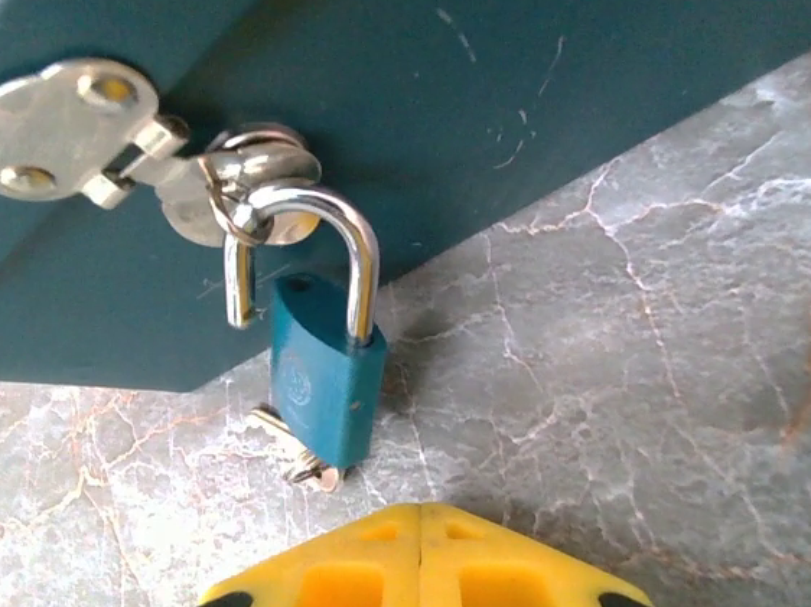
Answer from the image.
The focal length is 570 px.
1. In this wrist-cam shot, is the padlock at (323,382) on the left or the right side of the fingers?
left
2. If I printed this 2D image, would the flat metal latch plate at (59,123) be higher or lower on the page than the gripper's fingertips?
higher
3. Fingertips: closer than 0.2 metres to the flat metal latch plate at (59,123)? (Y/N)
Y
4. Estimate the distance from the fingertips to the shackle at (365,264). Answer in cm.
5
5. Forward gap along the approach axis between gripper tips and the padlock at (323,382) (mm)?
6
